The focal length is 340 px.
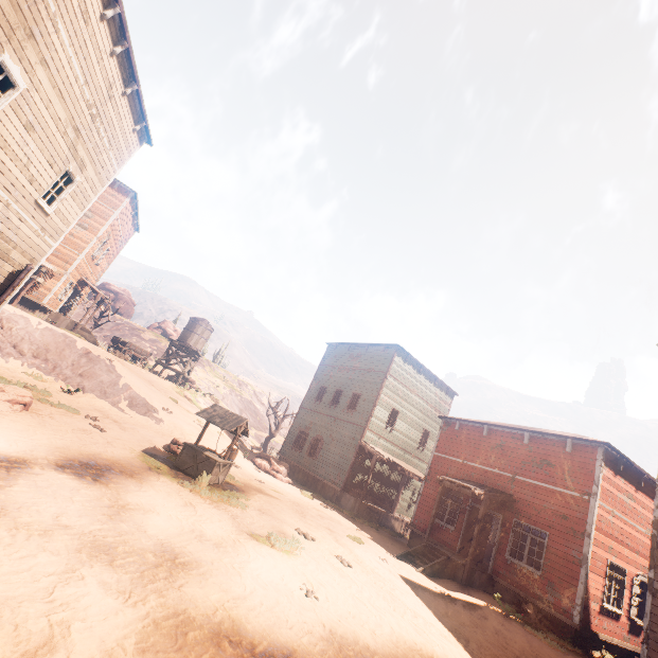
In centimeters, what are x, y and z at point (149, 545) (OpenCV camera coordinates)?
(-292, 352, 552)

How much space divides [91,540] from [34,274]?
22288mm

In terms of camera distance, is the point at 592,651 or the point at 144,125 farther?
the point at 144,125

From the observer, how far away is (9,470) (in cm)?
575

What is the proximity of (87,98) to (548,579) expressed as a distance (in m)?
22.7

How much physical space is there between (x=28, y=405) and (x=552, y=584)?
18219 millimetres

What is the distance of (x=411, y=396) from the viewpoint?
25002 mm

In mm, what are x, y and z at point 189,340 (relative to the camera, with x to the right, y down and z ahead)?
(-13218, 1102, 31864)

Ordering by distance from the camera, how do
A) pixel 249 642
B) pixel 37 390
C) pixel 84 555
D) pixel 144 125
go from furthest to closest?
1. pixel 144 125
2. pixel 37 390
3. pixel 84 555
4. pixel 249 642

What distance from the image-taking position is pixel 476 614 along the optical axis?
10.3 m

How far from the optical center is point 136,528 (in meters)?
5.89

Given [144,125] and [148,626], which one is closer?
[148,626]

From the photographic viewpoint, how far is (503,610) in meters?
11.1

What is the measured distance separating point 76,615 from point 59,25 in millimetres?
12563

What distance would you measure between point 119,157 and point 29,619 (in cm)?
1545

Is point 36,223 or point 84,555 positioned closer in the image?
point 84,555

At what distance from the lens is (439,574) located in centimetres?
1310

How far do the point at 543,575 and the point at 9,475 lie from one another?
645 inches

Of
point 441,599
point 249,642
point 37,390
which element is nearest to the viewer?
point 249,642

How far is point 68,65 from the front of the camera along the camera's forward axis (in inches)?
368

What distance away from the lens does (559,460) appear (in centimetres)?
1417

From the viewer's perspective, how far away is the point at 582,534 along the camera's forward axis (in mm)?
12390

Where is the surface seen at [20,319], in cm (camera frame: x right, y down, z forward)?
(-1607, -49, 1747)
